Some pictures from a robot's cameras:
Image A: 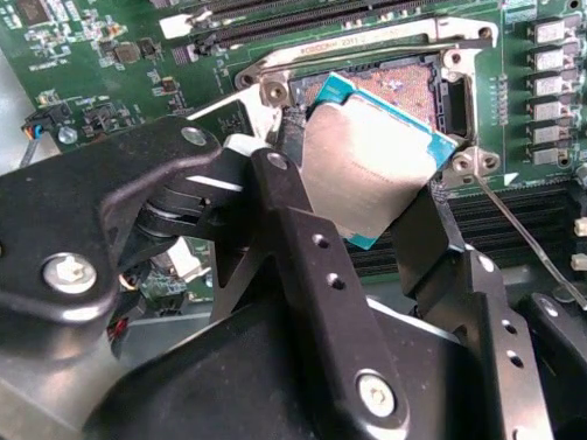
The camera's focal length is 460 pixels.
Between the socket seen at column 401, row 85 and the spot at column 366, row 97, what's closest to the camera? the spot at column 366, row 97
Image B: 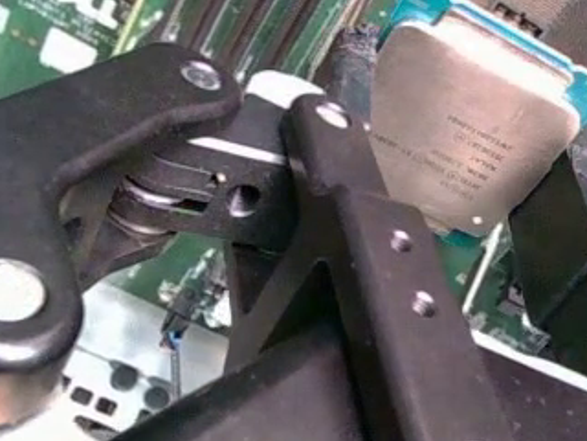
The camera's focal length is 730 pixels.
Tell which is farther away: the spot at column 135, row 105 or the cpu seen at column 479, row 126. the cpu seen at column 479, row 126
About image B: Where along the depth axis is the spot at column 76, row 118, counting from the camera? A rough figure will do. 86 mm
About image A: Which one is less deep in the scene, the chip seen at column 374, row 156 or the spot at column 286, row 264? the spot at column 286, row 264
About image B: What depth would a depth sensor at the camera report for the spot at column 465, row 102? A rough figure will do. 137 mm
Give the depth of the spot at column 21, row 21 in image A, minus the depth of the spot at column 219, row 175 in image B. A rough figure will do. 79 mm
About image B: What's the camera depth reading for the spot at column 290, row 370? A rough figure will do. 71 mm
